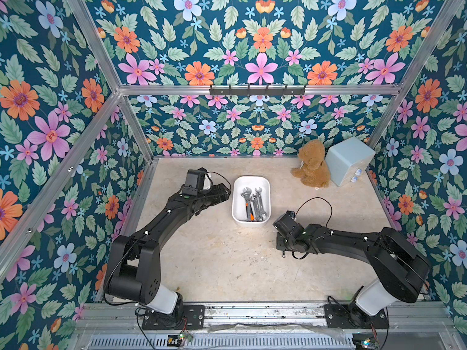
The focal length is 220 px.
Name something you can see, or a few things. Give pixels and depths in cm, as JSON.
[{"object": "large silver open-end wrench", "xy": [262, 214], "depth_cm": 98.6}, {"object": "orange-handled adjustable wrench", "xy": [246, 193], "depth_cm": 106.1}, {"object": "white plastic storage box", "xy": [238, 202], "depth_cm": 104.3}, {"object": "brown teddy bear", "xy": [313, 171], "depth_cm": 103.7}, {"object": "black hook rail", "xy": [247, 91], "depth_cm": 94.0}]
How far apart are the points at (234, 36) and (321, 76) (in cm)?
38.6
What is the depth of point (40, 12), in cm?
62.2
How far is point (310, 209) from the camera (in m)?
1.02
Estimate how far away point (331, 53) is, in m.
0.85
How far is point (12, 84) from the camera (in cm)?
55.0
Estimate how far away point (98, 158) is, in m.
0.87
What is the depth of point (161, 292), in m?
0.56
